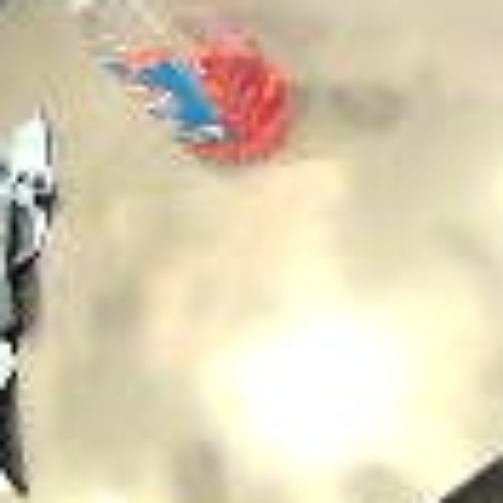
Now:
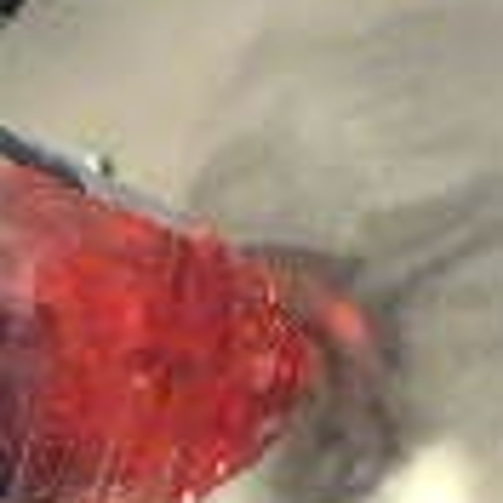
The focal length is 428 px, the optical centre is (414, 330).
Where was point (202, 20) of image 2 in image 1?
[85, 44]
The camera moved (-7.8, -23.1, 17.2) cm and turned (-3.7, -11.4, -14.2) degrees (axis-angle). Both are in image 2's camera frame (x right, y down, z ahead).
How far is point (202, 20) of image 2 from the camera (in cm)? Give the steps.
In image 1: (85, 44)
Lens distortion: too large to triangulate
Depth by eye ≈ 21.1 cm
